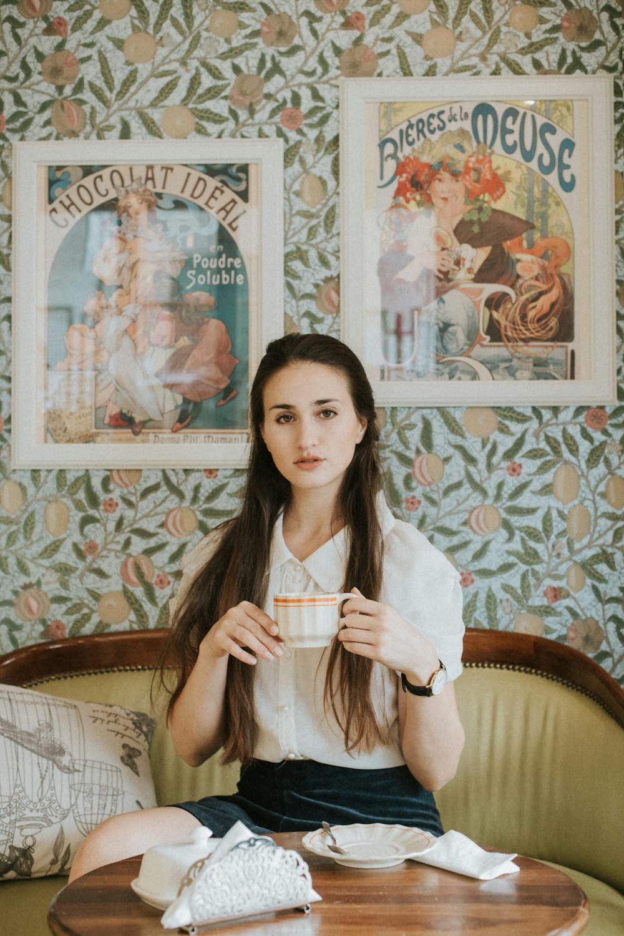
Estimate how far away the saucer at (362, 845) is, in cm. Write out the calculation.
Edge pixels: (302, 839), (434, 843)
Real span parallel to the image plane ~ 19.0 cm
Apparent span = sqrt((434 - 302)**2 + (843 - 839)**2) = 132 px
Focal length ~ 880 px
Distance = focal length * real span / apparent span = 880 * 19.0 / 132 = 126.7 cm
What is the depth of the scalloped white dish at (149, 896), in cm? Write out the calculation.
Edge pixels: (130, 885), (173, 901)
Real span parallel to the image plane ~ 5.7 cm
Apparent span = sqrt((173 - 130)**2 + (901 - 885)**2) = 46 px
Distance = focal length * real span / apparent span = 880 * 5.7 / 46 = 109.0 cm
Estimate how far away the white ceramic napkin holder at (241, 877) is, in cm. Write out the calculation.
Edge pixels: (162, 926), (321, 897)
Real span parallel to the image plane ~ 19.3 cm
Apparent span = sqrt((321 - 162)**2 + (926 - 897)**2) = 162 px
Distance = focal length * real span / apparent span = 880 * 19.3 / 162 = 104.8 cm
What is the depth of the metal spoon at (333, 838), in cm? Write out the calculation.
Edge pixels: (322, 821), (344, 854)
Real span parallel to the image plane ~ 5.5 cm
Apparent span = sqrt((344 - 322)**2 + (854 - 821)**2) = 40 px
Distance = focal length * real span / apparent span = 880 * 5.5 / 40 = 121.0 cm
